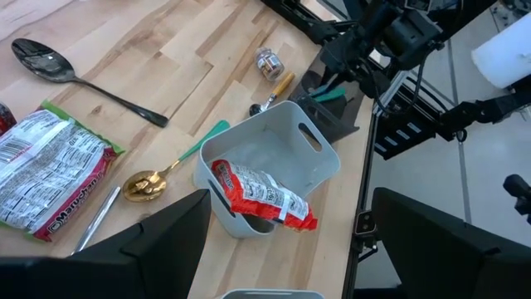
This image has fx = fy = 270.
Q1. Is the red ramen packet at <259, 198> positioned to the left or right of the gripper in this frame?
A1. Left.

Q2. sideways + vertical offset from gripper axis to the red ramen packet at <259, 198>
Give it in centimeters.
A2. 2.0 centimeters to the left, 9.5 centimeters down.

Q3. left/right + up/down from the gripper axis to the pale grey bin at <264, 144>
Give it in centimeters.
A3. 1.8 centimeters to the left, 9.2 centimeters down.

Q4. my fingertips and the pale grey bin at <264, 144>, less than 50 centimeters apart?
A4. Yep.

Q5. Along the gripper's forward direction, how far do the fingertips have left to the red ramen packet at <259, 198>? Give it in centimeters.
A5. 16.8 centimeters.

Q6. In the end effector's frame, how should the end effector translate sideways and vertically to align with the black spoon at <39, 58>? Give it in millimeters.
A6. 301 millimeters to the left, 52 millimeters up.

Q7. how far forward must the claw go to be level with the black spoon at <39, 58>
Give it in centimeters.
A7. 25.9 centimeters.

